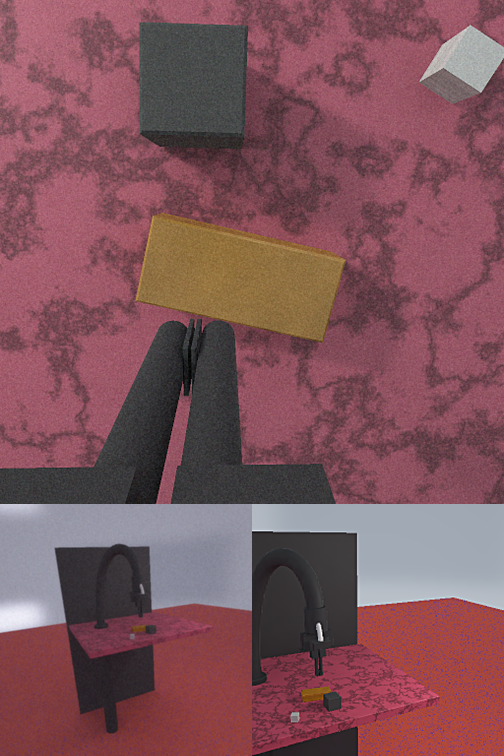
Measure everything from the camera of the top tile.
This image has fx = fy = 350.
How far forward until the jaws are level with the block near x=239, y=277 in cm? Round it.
approximately 5 centimeters
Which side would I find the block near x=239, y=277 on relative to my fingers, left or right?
right
